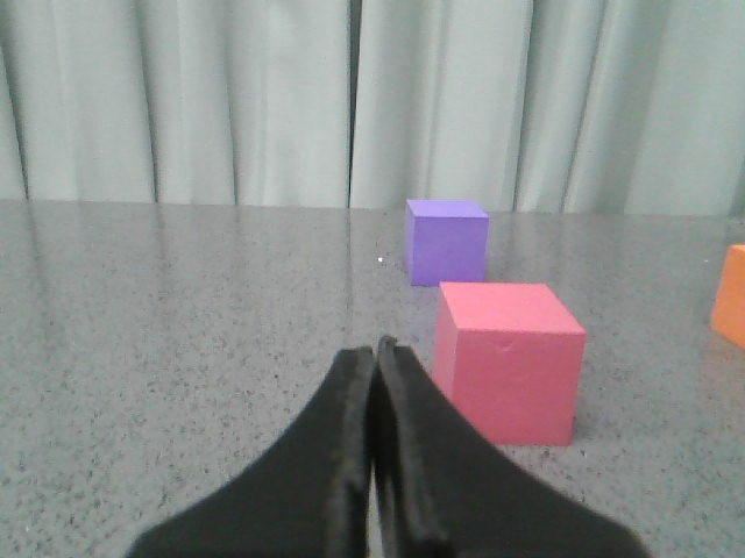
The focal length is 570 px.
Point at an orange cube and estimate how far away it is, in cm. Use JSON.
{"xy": [728, 316], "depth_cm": 39.7}
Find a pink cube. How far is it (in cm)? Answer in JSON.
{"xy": [508, 340], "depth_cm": 26.0}
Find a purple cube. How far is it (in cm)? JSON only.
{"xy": [446, 229], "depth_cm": 45.9}
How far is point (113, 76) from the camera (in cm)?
66.1
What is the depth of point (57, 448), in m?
0.264
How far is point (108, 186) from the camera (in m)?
0.706
